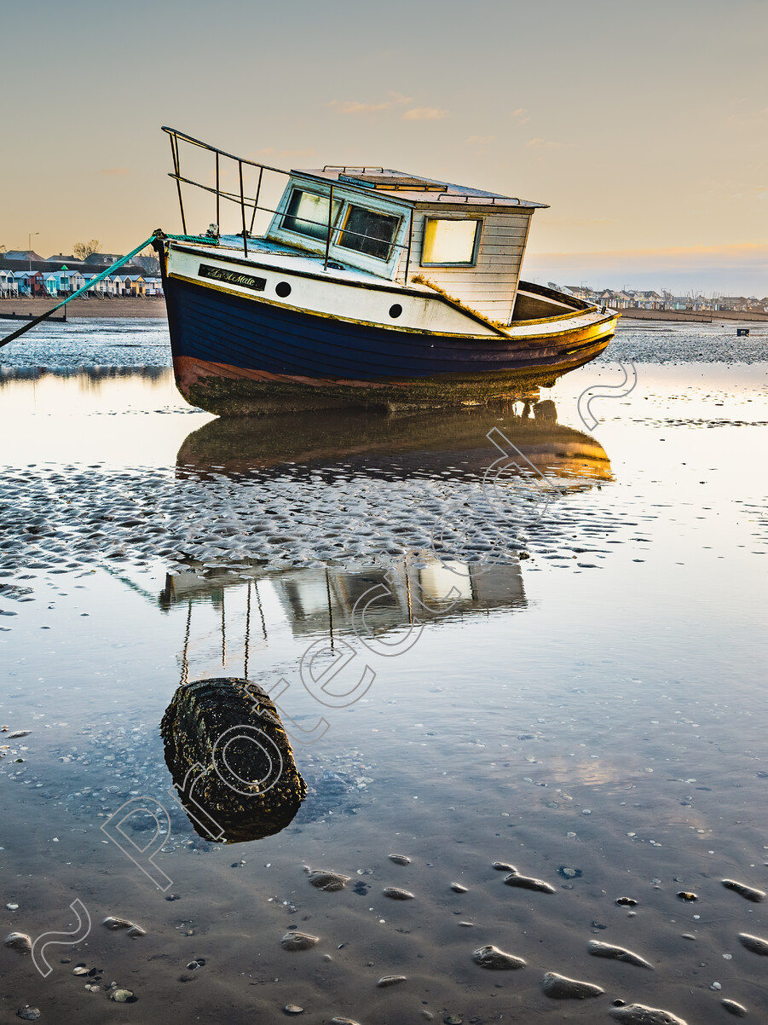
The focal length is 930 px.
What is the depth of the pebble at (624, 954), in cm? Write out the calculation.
Edges: (587, 948), (651, 964)
Real size ~ 23.1 cm
Size in pixels = sqrt((651 - 587)**2 + (964 - 948)**2) = 66 px
Distance from the camera = focal length * real size / size in pixels = 930 * 23.1 / 66 = 325.5 cm
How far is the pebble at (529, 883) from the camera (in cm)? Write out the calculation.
Edges: (505, 878), (555, 888)
Real size ~ 20.0 cm
Size in pixels = sqrt((555 - 505)**2 + (888 - 878)**2) = 51 px
Distance from the camera = focal length * real size / size in pixels = 930 * 20.0 / 51 = 364.7 cm
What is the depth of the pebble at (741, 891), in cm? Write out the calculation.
Edges: (721, 881), (765, 898)
Real size ~ 18.3 cm
Size in pixels = sqrt((765 - 721)**2 + (898 - 881)**2) = 47 px
Distance from the camera = focal length * real size / size in pixels = 930 * 18.3 / 47 = 362.1 cm
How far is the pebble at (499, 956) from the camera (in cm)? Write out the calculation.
Edges: (474, 949), (520, 968)
Real size ~ 17.0 cm
Size in pixels = sqrt((520 - 474)**2 + (968 - 949)**2) = 50 px
Distance from the camera = focal length * real size / size in pixels = 930 * 17.0 / 50 = 316.2 cm
